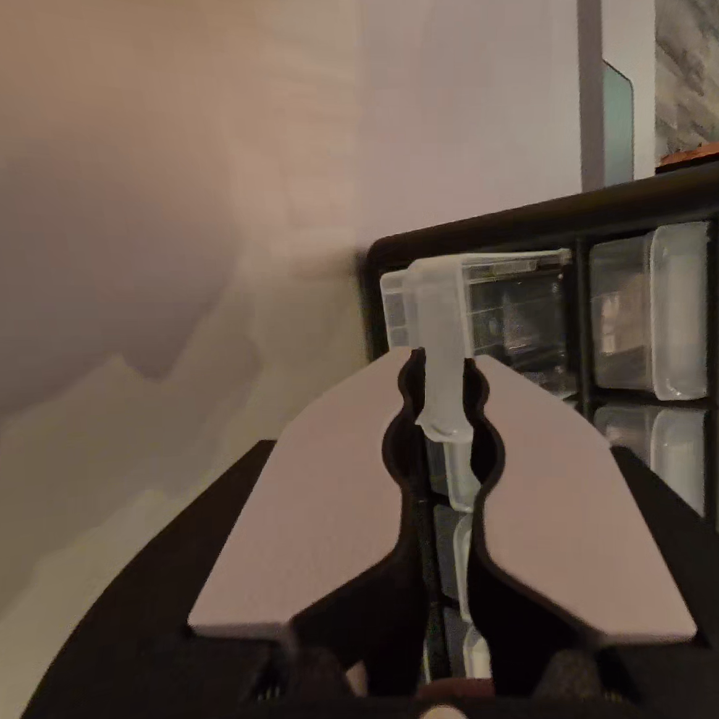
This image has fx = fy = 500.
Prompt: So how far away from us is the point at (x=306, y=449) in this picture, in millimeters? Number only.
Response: 93

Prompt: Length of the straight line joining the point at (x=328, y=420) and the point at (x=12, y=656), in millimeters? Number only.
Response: 141

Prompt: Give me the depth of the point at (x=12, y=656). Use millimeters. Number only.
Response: 165

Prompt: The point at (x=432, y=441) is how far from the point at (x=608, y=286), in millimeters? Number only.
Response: 116

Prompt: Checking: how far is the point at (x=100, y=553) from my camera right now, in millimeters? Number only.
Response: 180

